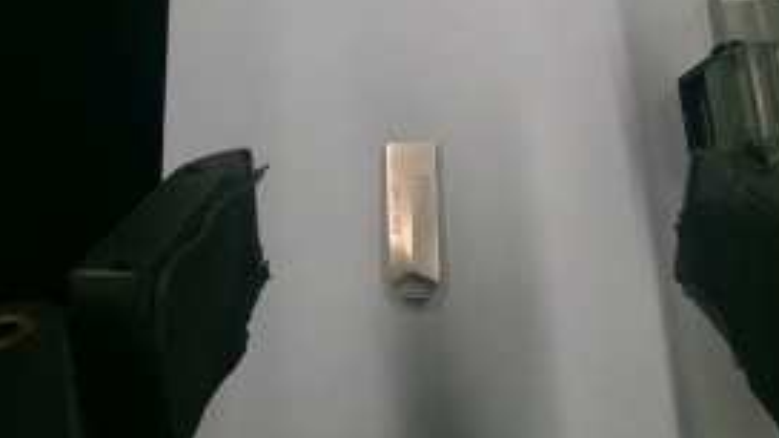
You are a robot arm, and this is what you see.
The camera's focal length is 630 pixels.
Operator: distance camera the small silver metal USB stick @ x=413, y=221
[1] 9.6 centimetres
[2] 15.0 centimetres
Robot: 2
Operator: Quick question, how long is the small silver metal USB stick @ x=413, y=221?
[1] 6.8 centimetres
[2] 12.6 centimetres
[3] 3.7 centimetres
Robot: 3
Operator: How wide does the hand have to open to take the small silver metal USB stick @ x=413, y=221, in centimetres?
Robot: 1.2 centimetres
